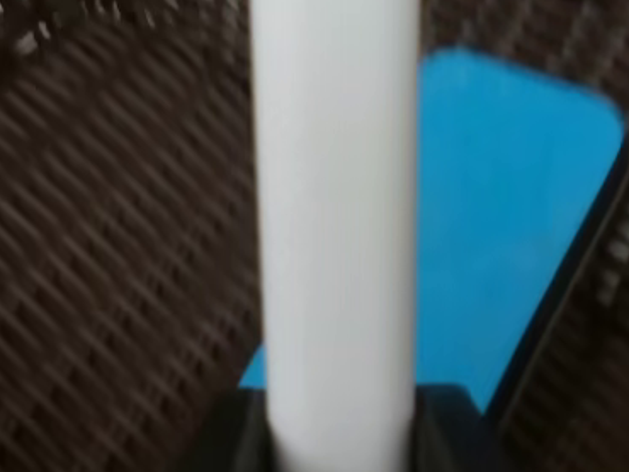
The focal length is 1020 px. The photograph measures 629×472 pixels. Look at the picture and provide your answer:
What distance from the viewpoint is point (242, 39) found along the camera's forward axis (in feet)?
1.007

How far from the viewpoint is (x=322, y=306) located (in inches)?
3.64

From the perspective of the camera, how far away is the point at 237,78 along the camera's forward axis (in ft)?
1.004

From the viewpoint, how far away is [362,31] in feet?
0.276

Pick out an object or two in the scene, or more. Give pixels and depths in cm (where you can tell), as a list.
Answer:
- blue eraser (510, 209)
- pen (334, 107): 8.6 cm

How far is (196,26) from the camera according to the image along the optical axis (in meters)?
0.311
